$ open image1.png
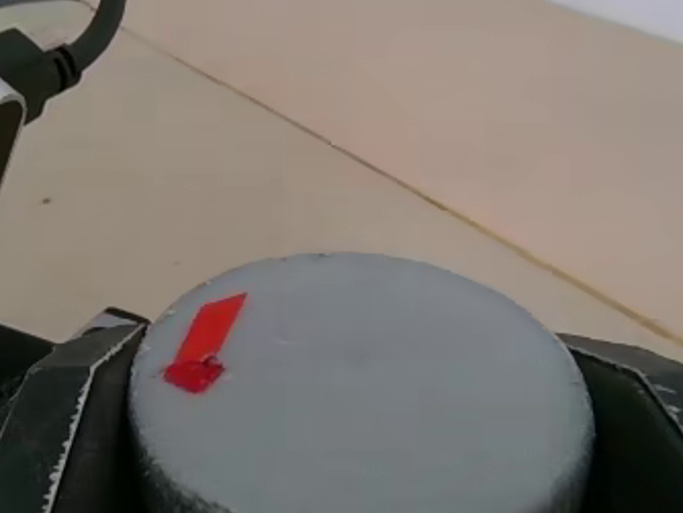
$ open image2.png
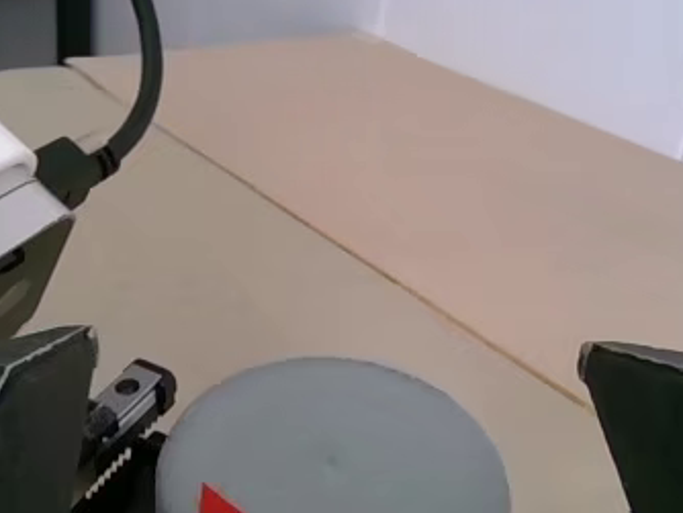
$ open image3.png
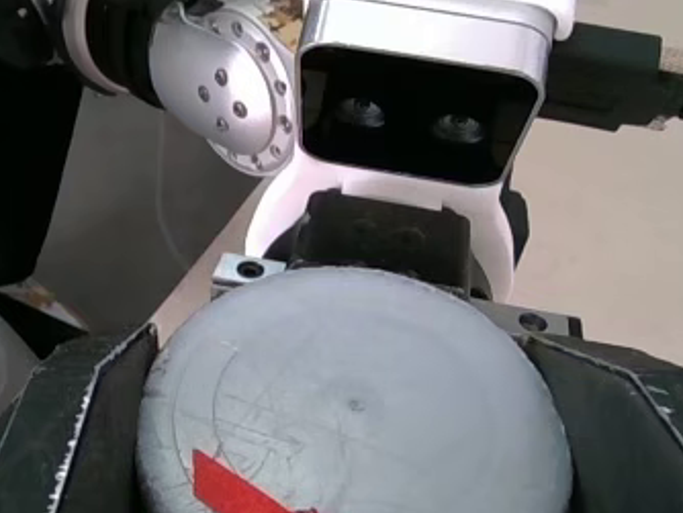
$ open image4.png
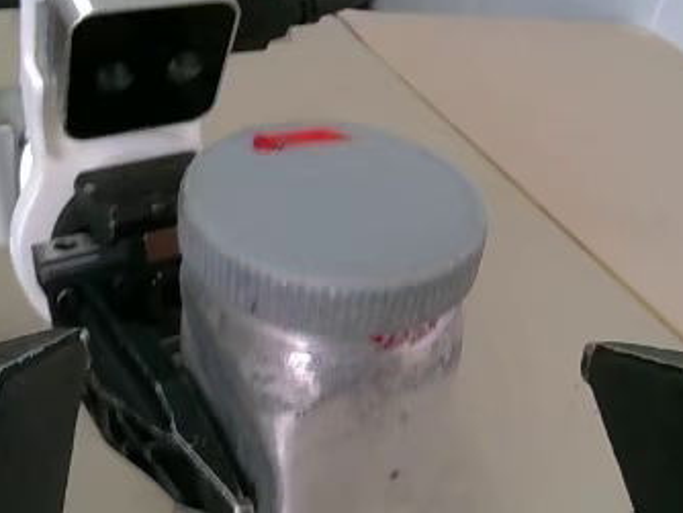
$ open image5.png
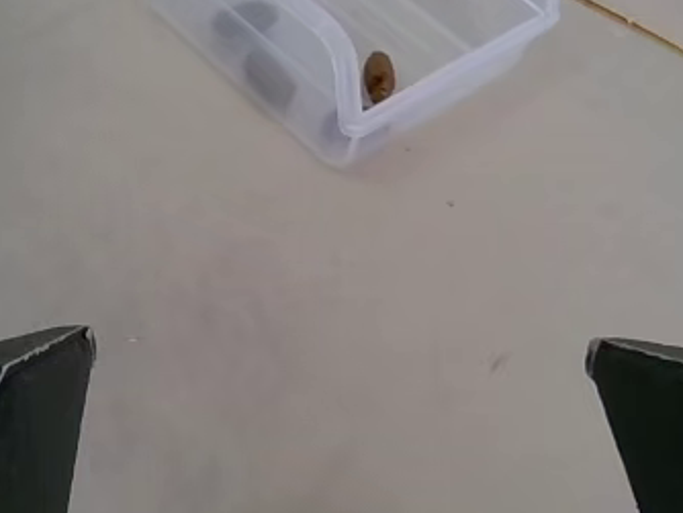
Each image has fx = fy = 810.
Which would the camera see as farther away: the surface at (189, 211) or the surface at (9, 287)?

the surface at (189, 211)

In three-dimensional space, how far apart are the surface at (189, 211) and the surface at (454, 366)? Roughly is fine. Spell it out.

eight centimetres

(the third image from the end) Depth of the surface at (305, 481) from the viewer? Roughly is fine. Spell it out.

eight centimetres

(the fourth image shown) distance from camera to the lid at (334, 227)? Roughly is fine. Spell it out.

thirteen centimetres

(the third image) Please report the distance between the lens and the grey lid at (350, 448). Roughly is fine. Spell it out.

eight centimetres

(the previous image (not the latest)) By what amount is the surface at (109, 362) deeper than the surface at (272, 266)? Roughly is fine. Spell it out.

six centimetres

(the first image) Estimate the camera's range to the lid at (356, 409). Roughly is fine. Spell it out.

eight centimetres

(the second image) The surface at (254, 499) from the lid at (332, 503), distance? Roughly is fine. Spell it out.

one centimetre

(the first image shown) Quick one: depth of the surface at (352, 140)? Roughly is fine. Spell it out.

forty-eight centimetres

